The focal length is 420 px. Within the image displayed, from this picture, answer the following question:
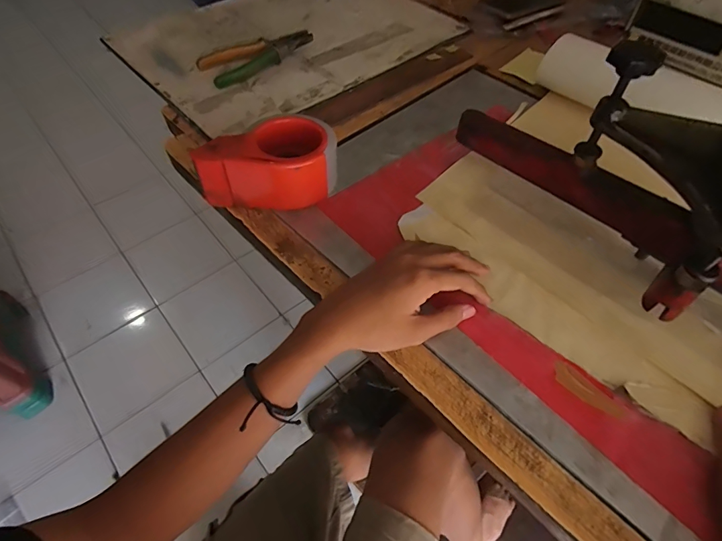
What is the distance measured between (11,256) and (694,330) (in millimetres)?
1903

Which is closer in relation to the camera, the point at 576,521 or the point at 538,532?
the point at 576,521

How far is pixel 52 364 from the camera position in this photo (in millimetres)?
1272

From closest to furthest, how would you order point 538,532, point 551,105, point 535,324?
1. point 535,324
2. point 551,105
3. point 538,532

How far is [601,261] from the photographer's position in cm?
41.6

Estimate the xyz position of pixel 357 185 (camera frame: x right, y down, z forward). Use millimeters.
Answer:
(-3, -98, 476)

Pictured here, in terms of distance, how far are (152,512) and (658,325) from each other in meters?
0.450

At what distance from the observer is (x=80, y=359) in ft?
4.296

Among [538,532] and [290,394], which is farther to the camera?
[538,532]

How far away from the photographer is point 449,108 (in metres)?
0.576

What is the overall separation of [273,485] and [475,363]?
1.342 ft

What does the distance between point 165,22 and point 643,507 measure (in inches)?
33.59

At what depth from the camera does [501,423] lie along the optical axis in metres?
0.324

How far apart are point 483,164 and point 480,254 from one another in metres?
0.139

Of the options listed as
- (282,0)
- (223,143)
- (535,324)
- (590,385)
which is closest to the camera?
(590,385)

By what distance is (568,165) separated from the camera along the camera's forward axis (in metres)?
0.389

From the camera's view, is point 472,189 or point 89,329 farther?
point 89,329

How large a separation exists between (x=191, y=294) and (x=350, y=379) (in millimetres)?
652

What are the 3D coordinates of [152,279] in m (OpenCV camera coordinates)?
(-0.720, 0.031, 1.447)

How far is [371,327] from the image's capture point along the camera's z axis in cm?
33.3

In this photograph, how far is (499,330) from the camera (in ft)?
1.202

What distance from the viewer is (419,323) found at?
0.343 meters

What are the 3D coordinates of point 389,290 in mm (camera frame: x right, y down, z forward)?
(24, 17, 338)
